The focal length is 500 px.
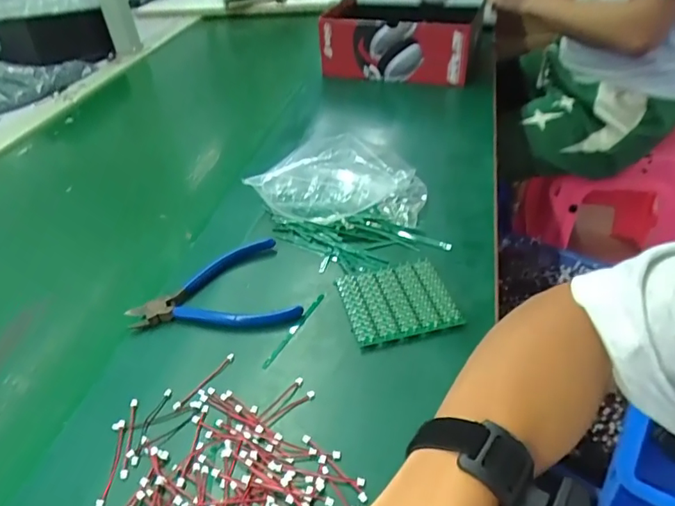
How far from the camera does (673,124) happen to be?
42.03 inches

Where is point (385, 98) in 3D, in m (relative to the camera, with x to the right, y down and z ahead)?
(0.077, -0.249, 0.805)

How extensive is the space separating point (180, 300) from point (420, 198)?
271mm

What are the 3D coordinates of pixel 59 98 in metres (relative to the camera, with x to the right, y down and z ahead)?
(-0.511, -0.283, 0.919)

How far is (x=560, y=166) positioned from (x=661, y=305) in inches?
35.32

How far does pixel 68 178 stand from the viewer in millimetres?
1023

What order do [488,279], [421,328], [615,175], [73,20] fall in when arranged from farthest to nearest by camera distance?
[615,175] → [73,20] → [488,279] → [421,328]

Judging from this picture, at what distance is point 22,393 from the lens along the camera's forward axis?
38.8 cm

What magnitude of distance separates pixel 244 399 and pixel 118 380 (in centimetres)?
10.5

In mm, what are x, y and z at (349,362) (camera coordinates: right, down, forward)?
(9, 85, 384)

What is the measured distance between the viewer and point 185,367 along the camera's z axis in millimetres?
390

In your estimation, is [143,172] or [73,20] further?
[143,172]

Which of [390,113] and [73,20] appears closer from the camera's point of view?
[390,113]

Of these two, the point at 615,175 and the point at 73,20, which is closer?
the point at 73,20

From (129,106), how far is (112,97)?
46 mm

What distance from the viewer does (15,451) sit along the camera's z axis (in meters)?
0.351

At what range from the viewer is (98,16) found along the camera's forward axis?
1.023 meters

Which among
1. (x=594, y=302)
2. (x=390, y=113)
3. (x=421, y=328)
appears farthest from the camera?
(x=390, y=113)

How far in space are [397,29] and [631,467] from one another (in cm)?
66.2

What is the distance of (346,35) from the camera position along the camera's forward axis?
776 mm

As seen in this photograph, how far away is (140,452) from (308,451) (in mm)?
113

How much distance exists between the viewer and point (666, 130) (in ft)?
3.517

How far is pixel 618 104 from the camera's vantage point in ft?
3.576
